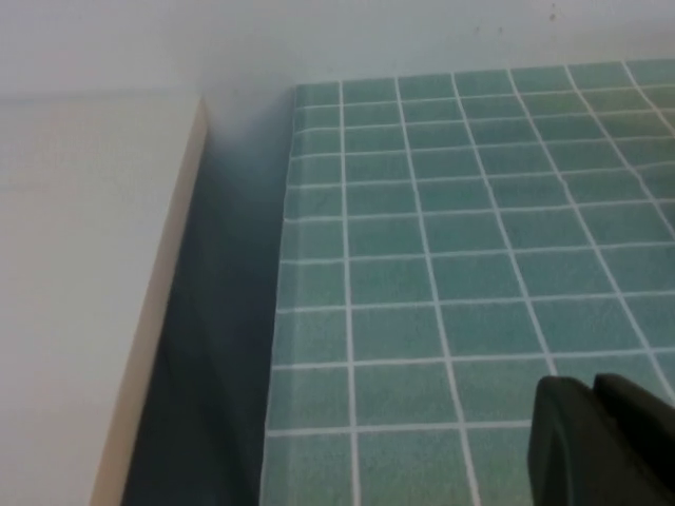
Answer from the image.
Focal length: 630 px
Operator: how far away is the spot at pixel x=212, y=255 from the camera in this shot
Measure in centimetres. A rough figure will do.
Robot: 71 cm.
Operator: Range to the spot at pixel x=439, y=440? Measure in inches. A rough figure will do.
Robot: 12 in.
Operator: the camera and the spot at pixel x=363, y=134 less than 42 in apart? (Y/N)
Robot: Y.
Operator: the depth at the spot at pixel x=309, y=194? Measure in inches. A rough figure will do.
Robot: 18 in.
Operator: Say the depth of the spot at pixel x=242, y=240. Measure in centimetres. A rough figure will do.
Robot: 70 cm.
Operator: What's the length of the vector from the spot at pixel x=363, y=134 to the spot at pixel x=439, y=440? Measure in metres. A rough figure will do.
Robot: 0.29 m.
